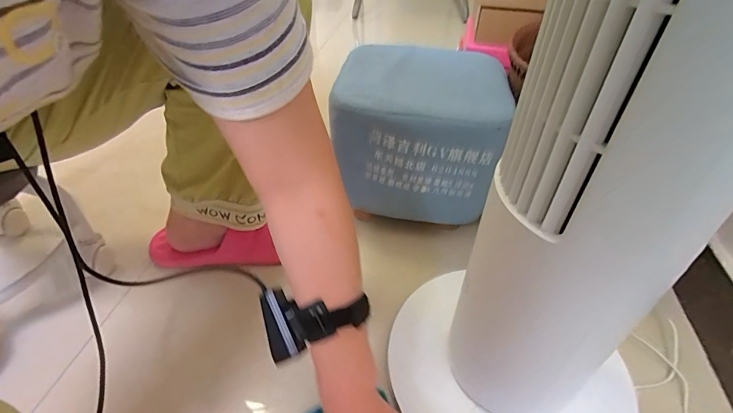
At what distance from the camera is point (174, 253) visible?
1.918 feet

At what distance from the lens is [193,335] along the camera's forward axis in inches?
19.66

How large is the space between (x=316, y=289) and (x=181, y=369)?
263 mm

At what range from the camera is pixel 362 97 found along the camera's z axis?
1.767ft

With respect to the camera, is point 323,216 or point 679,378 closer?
point 323,216

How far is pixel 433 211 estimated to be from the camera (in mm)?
603

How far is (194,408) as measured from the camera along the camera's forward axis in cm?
44.7

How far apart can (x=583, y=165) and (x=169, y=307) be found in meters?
0.511

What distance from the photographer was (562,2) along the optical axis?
21.1 centimetres

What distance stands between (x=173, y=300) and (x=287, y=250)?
0.931 feet

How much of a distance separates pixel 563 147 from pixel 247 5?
0.647 ft

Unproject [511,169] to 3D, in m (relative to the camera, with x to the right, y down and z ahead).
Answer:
(0.103, -0.026, 0.276)

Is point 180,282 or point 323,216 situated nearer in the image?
point 323,216

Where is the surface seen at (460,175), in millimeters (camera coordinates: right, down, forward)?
(135, -44, 557)

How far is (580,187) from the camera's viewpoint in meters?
0.233

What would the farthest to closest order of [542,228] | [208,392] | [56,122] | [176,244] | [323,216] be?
[176,244] → [208,392] → [56,122] → [323,216] → [542,228]

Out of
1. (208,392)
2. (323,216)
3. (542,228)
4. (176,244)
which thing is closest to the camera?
(542,228)

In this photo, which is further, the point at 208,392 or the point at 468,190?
the point at 468,190

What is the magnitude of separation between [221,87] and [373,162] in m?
0.348

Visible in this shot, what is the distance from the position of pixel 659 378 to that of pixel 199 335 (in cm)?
58.8

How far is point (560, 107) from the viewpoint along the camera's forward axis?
0.726 ft

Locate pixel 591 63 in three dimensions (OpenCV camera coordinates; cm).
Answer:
(11.6, -7.3, 20.0)

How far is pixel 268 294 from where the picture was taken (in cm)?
37.8
